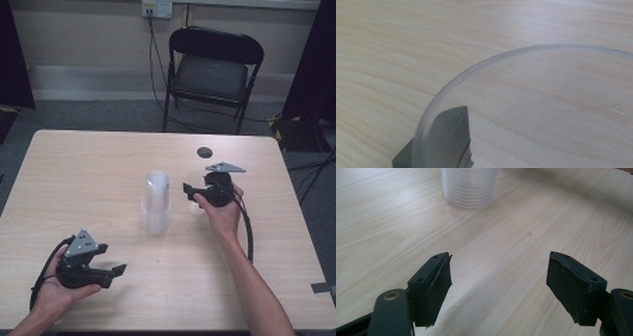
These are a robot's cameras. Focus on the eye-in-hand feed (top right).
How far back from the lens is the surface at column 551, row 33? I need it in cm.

approximately 24.2 centimetres

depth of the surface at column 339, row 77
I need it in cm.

approximately 26.6 centimetres

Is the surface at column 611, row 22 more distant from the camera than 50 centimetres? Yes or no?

no

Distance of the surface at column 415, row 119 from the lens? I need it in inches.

approximately 8.2 inches

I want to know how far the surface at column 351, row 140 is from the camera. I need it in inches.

approximately 8.3 inches

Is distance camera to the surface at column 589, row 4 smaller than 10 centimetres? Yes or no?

no

